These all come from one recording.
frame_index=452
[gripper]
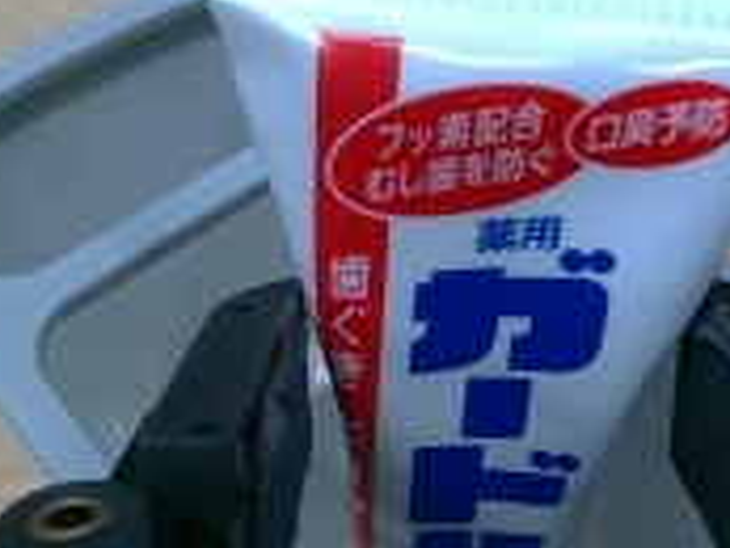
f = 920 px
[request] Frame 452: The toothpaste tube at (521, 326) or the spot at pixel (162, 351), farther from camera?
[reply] The spot at pixel (162, 351).
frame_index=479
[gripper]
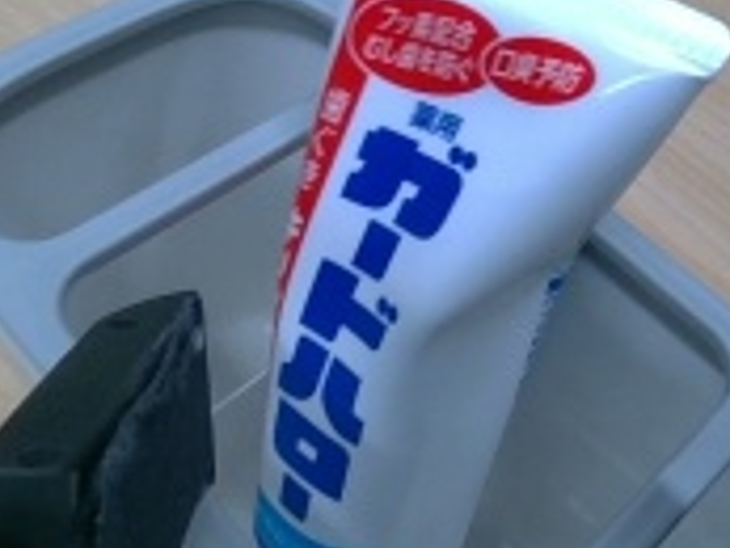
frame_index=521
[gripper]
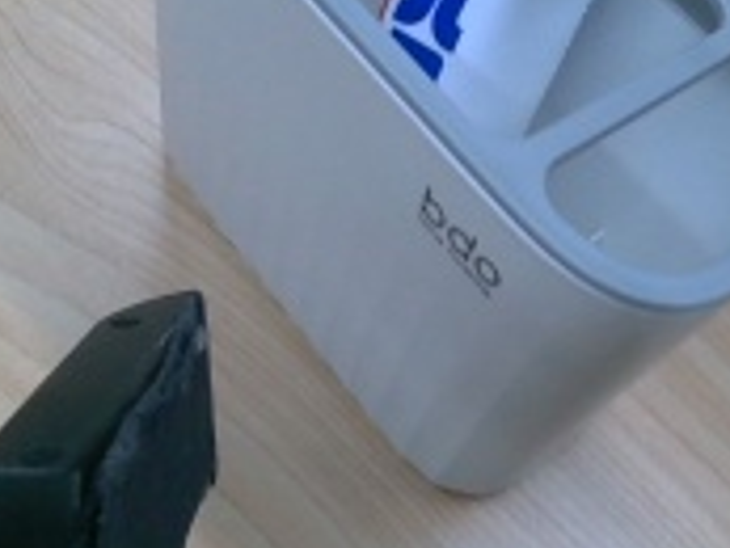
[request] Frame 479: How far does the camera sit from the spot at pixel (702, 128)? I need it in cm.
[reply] 30.6 cm.
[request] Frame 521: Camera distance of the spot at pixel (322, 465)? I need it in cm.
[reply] 23.1 cm.
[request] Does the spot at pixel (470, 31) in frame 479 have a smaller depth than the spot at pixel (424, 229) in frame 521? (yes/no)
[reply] Yes.
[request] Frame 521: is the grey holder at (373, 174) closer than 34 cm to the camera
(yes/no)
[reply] Yes.
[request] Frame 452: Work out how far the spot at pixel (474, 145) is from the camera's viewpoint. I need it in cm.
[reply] 6.7 cm.
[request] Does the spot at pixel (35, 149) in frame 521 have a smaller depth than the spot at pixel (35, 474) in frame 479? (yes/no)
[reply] No.
